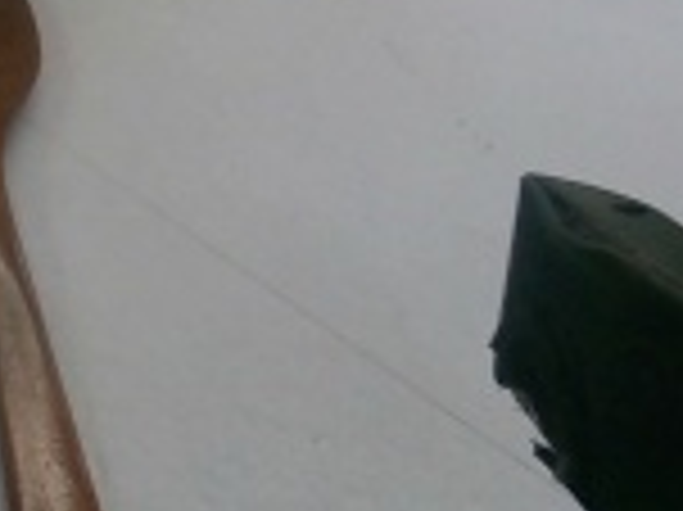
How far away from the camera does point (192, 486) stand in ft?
0.569

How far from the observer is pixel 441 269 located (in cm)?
21.8

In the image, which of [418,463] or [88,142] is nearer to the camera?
[418,463]

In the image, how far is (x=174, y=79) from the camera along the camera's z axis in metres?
0.237

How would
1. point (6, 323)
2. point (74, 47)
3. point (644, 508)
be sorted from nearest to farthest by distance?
point (644, 508) → point (6, 323) → point (74, 47)

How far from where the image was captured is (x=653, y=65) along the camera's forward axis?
0.279 m

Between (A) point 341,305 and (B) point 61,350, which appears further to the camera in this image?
(A) point 341,305

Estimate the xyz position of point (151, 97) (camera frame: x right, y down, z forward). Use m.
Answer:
(-0.045, -0.038, 0.231)

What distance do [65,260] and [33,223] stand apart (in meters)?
0.012

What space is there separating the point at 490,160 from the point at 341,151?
1.37 inches

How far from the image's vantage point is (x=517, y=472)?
192 millimetres

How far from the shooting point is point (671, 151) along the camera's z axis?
259 mm

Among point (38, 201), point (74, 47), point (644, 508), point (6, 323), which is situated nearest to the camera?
point (644, 508)

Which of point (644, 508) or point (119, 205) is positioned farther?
point (119, 205)

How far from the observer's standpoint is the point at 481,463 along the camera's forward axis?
0.628 feet

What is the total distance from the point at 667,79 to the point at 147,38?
5.25 inches

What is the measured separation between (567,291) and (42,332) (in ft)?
0.379

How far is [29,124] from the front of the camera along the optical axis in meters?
0.217

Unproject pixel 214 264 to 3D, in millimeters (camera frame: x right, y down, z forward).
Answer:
(-26, 2, 204)

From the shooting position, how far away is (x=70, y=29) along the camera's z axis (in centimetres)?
24.0

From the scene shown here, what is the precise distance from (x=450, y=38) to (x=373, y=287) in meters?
0.089

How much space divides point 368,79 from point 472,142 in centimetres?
3.0

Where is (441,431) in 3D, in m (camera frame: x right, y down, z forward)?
(0.017, 0.032, 0.193)
